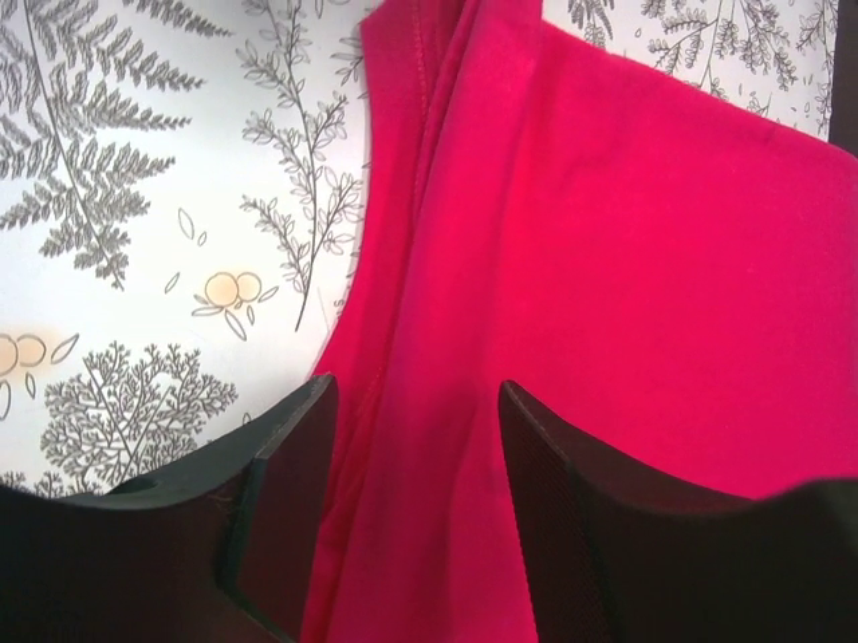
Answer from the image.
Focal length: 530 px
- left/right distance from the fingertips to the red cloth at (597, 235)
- right by 2.4 in
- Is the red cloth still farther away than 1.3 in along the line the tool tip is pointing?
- yes
